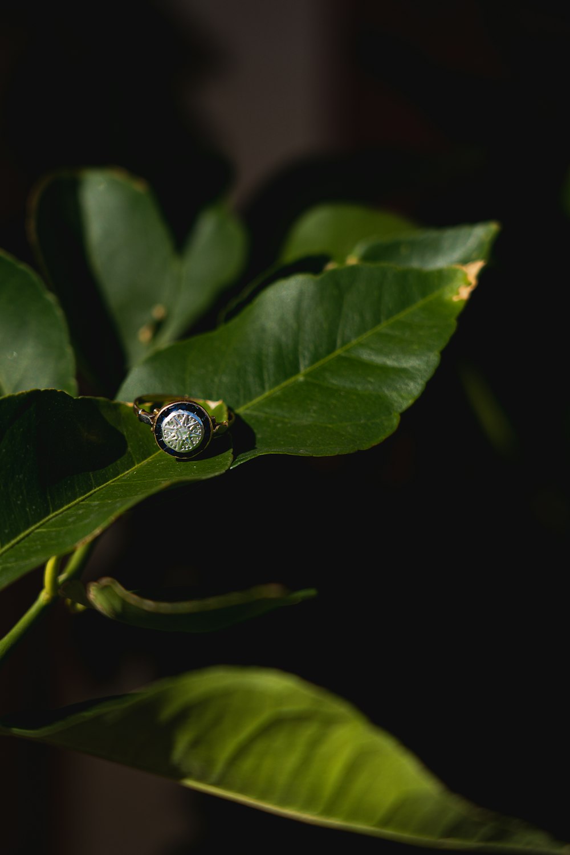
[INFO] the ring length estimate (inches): 0.8
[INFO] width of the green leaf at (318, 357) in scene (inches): 1.6
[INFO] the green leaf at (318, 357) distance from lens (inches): 8.6
